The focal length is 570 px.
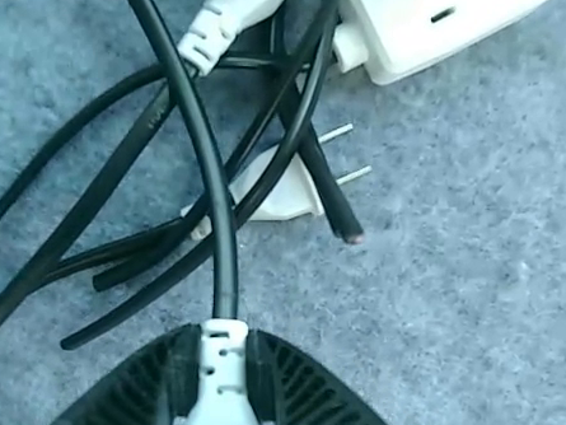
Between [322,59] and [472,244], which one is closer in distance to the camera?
[322,59]

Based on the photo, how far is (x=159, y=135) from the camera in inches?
6.31

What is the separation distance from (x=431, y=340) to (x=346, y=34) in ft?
0.295

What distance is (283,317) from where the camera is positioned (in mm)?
166

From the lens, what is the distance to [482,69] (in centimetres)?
16.8

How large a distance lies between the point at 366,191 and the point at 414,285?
1.22 inches

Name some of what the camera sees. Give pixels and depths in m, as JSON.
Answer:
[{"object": "loose two-prong plug", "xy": [283, 191], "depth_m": 0.154}]

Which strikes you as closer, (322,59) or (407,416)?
(322,59)

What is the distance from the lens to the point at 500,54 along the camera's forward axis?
16.8 centimetres

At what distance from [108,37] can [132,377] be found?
0.314ft

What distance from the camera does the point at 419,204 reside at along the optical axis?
168 millimetres

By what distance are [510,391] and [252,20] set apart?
0.426 ft

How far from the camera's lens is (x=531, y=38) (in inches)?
6.63

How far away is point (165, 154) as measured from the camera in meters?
0.161

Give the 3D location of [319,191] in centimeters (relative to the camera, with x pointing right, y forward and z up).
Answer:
(0.9, 14.1, 0.5)

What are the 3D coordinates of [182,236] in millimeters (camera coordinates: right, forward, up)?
(-27, 153, -6)

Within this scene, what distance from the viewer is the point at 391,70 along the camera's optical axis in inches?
5.85

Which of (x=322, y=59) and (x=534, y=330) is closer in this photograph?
(x=322, y=59)
